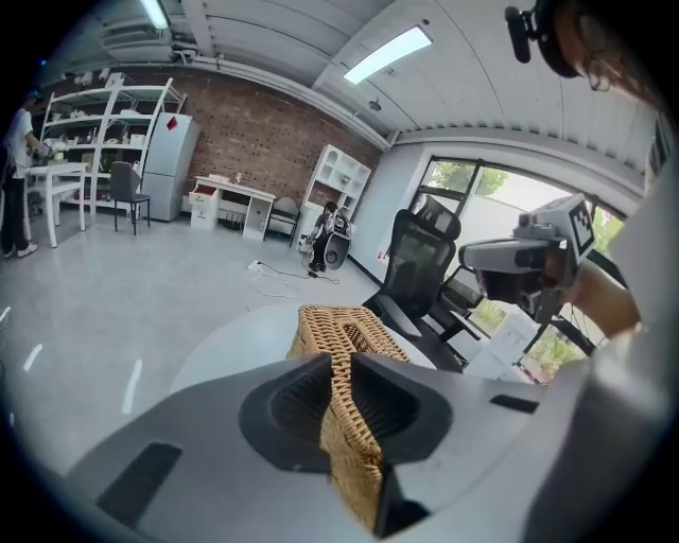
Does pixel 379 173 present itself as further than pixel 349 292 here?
Yes

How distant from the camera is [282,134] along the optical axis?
215.2 centimetres

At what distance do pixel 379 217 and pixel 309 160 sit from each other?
1.72m

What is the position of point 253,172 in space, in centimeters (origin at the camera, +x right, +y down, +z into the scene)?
(-151.8, -172.3, 228.5)

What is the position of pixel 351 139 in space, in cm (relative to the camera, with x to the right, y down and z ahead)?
(20.4, -265.5, 265.1)

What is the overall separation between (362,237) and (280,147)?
7.536ft

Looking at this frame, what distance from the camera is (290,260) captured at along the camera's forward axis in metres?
2.25

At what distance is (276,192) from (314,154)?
1.01 m

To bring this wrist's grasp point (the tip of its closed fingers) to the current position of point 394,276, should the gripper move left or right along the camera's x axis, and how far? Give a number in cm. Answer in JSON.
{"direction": "right", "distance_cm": 26.8}

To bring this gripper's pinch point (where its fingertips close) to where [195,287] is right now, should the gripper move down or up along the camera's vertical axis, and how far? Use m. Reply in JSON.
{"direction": "down", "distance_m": 0.073}

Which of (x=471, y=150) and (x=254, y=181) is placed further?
(x=254, y=181)

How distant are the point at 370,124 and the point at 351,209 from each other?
187.4 centimetres

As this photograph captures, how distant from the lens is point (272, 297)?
137.3 centimetres

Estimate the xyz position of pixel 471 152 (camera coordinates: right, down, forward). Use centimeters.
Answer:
(192.3, -178.2, 163.6)

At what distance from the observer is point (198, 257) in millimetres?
1367

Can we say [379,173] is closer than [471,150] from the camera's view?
No

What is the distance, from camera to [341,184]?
9.504 ft

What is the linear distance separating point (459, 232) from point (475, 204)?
176.7 centimetres

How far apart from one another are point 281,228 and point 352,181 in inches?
65.38

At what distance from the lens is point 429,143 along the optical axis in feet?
6.99

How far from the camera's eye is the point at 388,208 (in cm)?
280.8

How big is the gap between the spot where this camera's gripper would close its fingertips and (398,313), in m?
0.50

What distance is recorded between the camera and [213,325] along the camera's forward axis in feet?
2.83

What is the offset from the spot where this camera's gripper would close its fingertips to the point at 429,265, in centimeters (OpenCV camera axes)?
(50.7, -9.3, 76.2)

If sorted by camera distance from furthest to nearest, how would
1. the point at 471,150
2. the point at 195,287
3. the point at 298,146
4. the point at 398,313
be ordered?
the point at 298,146 > the point at 471,150 > the point at 195,287 > the point at 398,313

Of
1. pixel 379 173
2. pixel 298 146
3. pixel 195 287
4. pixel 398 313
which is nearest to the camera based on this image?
pixel 398 313

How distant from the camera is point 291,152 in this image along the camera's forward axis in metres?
2.38
